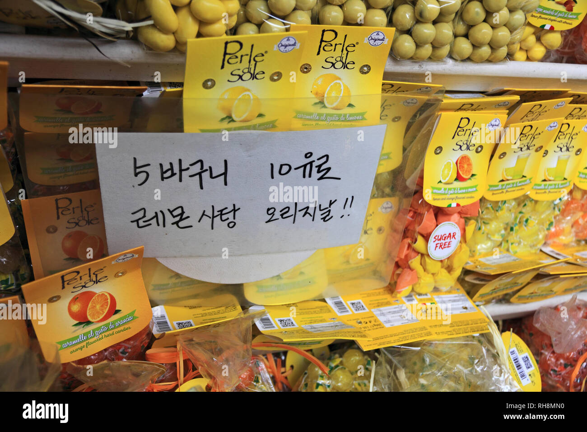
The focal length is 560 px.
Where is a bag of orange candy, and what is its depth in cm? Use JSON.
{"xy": [93, 316], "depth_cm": 49.8}
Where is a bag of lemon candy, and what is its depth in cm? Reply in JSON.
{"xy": [450, 365], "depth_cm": 61.3}
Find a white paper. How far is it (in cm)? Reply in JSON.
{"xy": [236, 191], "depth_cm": 50.8}
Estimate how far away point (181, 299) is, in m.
0.569
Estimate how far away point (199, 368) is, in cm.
54.2
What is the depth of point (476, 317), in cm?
63.2
